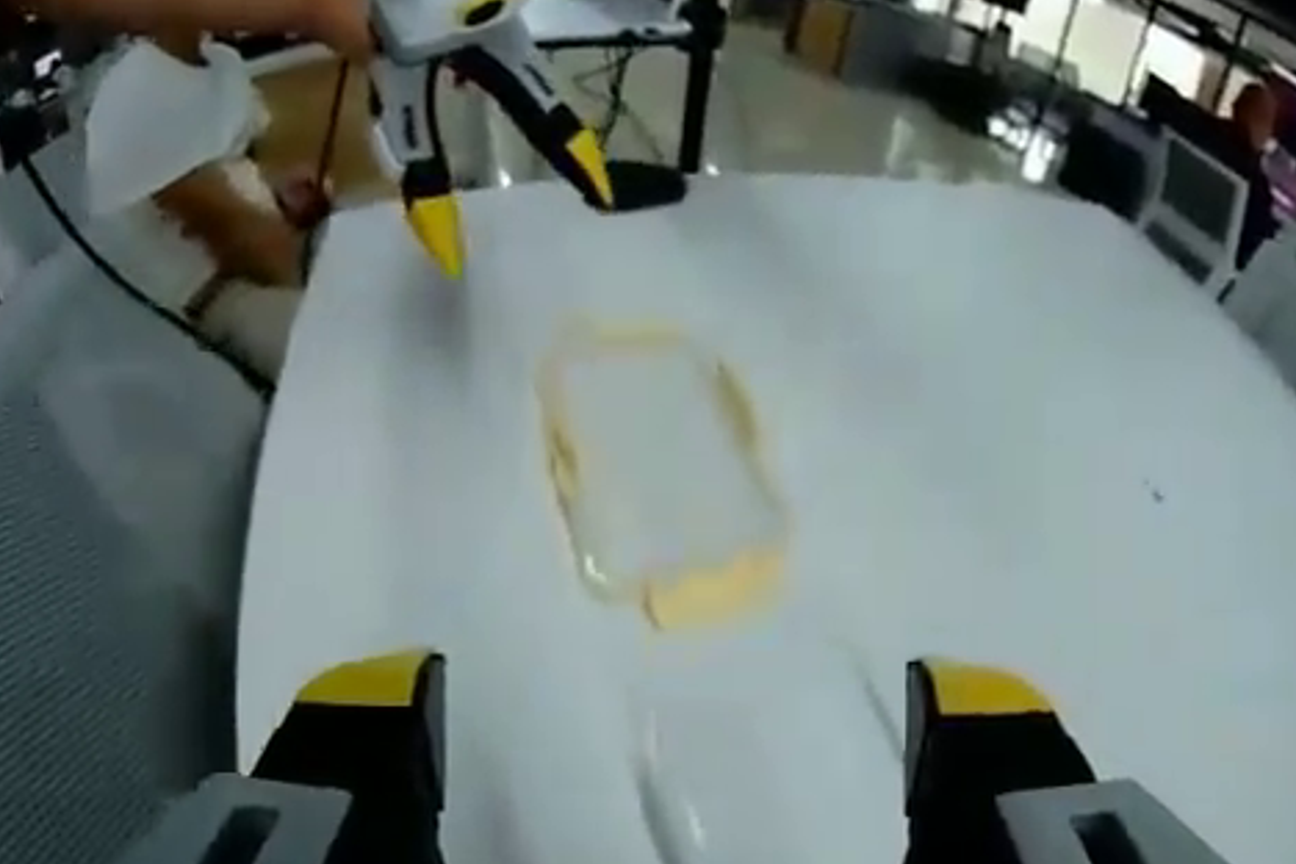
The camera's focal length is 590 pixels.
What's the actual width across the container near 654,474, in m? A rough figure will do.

About 0.12 metres.

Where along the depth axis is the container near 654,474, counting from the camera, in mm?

About 307 millimetres.

